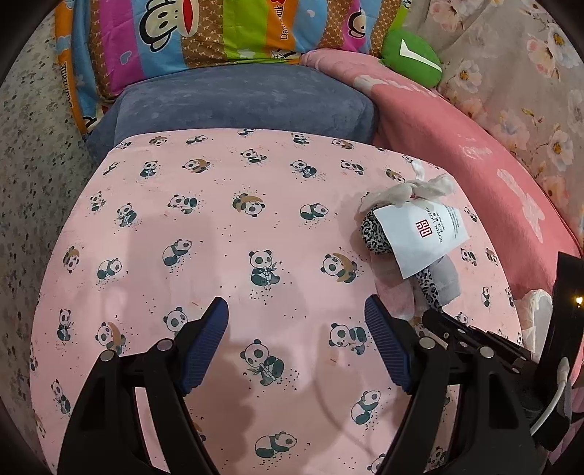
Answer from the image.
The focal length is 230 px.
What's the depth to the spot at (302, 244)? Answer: 0.214 meters
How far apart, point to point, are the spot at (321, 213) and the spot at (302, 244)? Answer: 0.047 meters
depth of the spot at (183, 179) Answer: 0.241 meters
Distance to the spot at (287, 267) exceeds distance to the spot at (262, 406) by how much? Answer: 0.067 meters
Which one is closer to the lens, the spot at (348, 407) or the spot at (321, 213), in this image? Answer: the spot at (348, 407)
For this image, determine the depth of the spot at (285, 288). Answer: 0.187 meters
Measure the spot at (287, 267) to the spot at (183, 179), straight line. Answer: 0.167 meters
